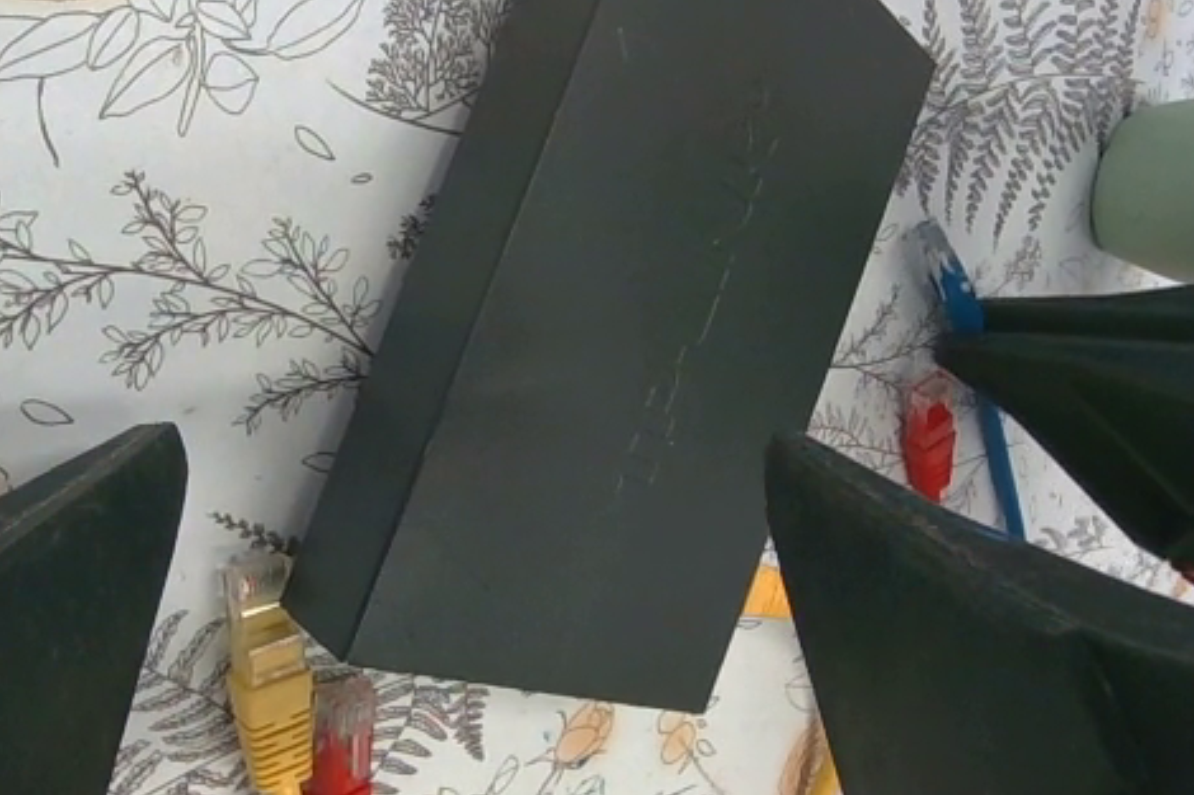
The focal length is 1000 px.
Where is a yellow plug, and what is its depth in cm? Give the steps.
Location: (273, 684)
Edge pixels: (241, 744), (310, 742)
Size in pixels = √((310 - 241)² + (744 - 742)²) = 69 px
Real size ≈ 1.3 cm
Distance from the camera = focal length · real size / size in pixels = 1000 · 1.3 / 69 = 18.8 cm
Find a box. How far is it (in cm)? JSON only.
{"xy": [628, 295], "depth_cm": 18.3}
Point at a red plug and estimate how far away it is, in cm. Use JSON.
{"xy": [344, 702], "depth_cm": 19.9}
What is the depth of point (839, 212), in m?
0.217
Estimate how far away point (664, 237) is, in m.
0.185
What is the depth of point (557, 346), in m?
0.175
